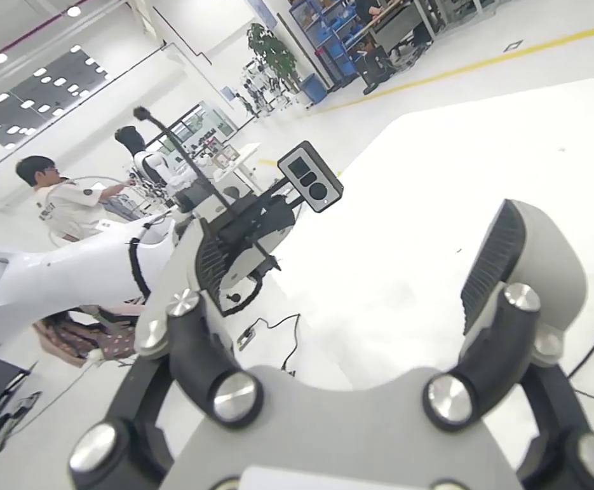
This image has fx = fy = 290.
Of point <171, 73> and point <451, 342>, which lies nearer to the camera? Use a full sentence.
Measured from the camera, the closer of point <171, 73> and point <451, 342> is point <451, 342>.
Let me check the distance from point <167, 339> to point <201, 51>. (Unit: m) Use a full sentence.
Between point <167, 339> and point <201, 51>, the distance is 7.23m.
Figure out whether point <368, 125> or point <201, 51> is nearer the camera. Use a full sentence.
In the depth comparison of point <201, 51> and point <368, 125>, the closer one is point <368, 125>.
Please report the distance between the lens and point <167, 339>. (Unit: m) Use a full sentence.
The distance between the lens and point <167, 339> is 0.09m.
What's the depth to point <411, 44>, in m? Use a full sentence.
Measured from the camera, point <411, 44> is 3.22m away.
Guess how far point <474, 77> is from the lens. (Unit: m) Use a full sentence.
Looking through the camera, point <474, 77> is about 1.92m away.
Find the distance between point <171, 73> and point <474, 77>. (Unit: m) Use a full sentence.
Measured point to point, point <171, 73> and point <474, 77> are 6.11m apart.
